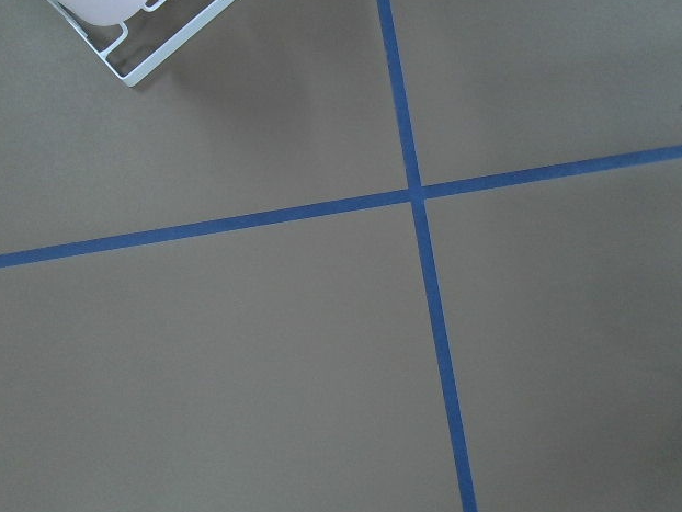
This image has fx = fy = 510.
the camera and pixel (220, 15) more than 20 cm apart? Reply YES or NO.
YES
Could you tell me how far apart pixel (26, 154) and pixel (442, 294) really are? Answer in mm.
~339 mm
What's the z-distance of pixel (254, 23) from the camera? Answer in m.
~0.398 m
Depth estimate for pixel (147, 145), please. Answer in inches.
~15.5 in
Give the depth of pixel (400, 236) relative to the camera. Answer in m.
~0.381 m
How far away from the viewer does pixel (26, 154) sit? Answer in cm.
~39.8 cm
